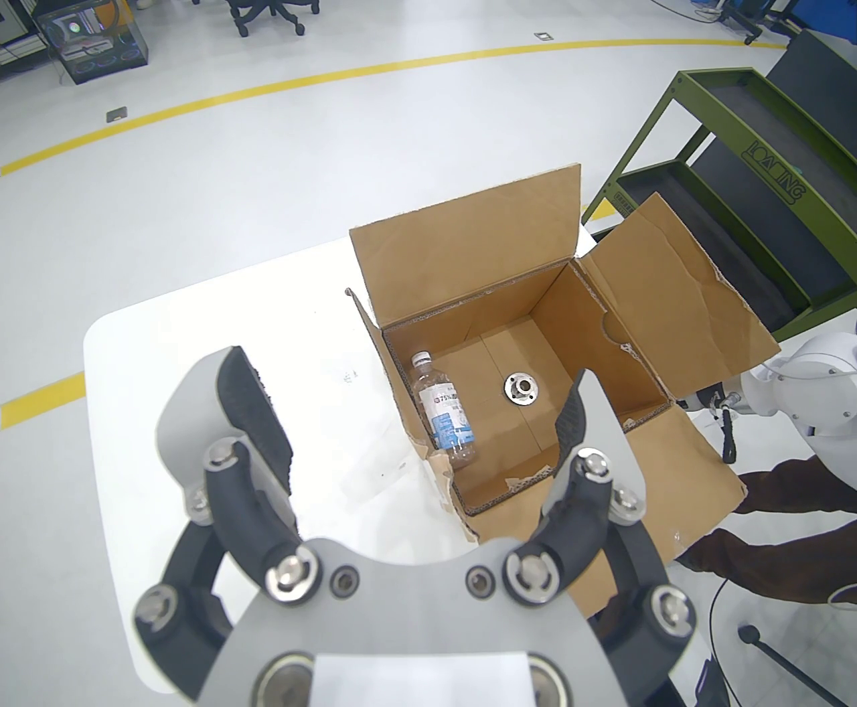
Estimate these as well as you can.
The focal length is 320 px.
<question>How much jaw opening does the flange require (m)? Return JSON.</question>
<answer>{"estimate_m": 0.059}</answer>
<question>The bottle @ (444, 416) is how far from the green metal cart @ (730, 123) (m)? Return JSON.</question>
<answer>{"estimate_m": 0.936}</answer>
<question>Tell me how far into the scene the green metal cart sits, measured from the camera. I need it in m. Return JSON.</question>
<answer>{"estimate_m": 0.648}</answer>
